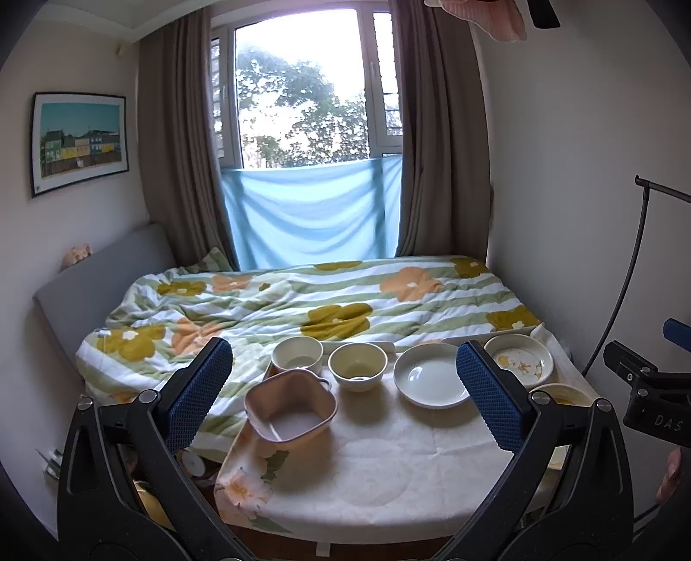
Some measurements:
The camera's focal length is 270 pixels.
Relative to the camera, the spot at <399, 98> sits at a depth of one hundred twenty-six centimetres.
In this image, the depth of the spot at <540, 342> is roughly forty-eight centimetres.
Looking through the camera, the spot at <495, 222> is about one hundred thirty-six centimetres away.
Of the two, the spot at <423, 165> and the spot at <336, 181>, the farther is the spot at <336, 181>.
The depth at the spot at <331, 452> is thirty-five centimetres.
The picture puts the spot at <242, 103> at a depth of one hundred thirty-nine centimetres.
